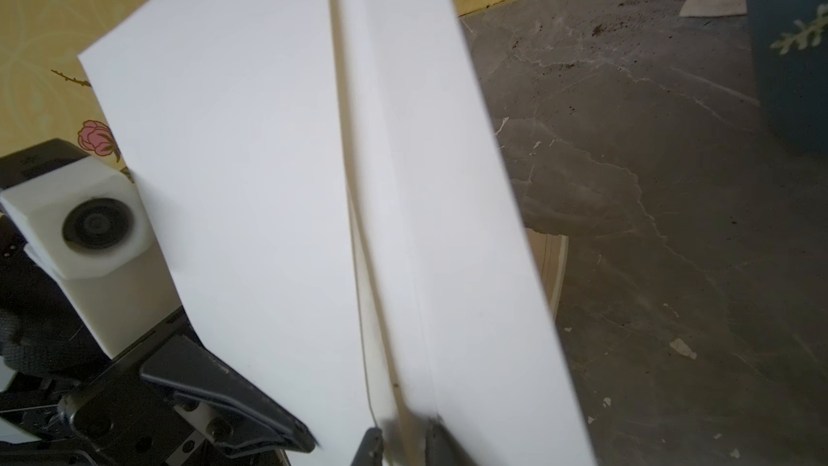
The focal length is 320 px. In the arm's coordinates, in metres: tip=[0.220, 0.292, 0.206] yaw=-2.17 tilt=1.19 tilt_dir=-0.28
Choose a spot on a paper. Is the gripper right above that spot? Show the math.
Paper: pixel (250, 194)
Where the gripper would land: (409, 447)
Offset right in the image ≈ -0.006 m
Offset up in the image ≈ 0.051 m
Image right, in the arm's axes = (cos(yaw), sin(yaw)) = (cos(-2.17), sin(-2.17)) = (-0.564, -0.826)
Image up, in the arm's axes = (-sin(yaw), cos(yaw)) = (0.826, -0.564)
Move = offset right × image right + offset up × image up = -0.006 × (-0.564, -0.826) + 0.051 × (0.826, -0.564) = (0.046, -0.024) m
Target = tip + move = (0.220, 0.292) + (0.046, -0.024) = (0.266, 0.268) m
Length of the move = √(0.046² + (-0.024)²) = 0.052 m
Lined up (within 0.02 m)? 0.052 ≥ 0.02, so no
